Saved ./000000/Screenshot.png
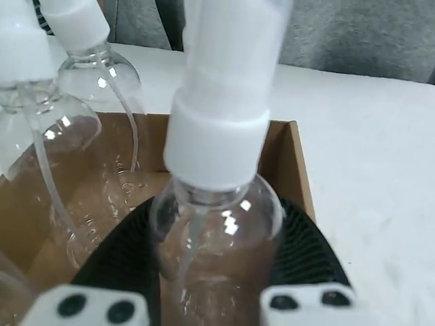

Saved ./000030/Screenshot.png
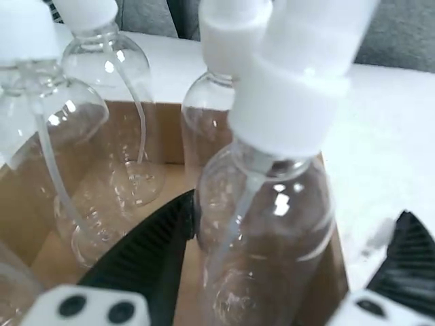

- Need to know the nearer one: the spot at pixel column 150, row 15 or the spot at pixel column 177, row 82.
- Checking the spot at pixel column 150, row 15 against the spot at pixel column 177, row 82, the one with less depth is the spot at pixel column 177, row 82.
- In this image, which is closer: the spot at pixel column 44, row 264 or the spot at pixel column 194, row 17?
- Out of the spot at pixel column 44, row 264 and the spot at pixel column 194, row 17, closest to the camera is the spot at pixel column 44, row 264.
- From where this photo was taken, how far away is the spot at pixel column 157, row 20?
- The distance between the lens and the spot at pixel column 157, row 20 is 0.351 meters.
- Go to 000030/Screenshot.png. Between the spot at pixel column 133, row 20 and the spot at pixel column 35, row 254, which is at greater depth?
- In terms of distance to the camera, between the spot at pixel column 133, row 20 and the spot at pixel column 35, row 254 the larger belongs to the spot at pixel column 133, row 20.
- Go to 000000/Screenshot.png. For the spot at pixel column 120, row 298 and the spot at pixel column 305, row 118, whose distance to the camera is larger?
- When the spot at pixel column 120, row 298 and the spot at pixel column 305, row 118 are compared by camera distance, the farther is the spot at pixel column 305, row 118.
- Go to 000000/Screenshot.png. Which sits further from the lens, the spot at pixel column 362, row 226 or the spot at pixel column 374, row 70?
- Depth comparison of the spot at pixel column 374, row 70 and the spot at pixel column 362, row 226: the farther is the spot at pixel column 374, row 70.
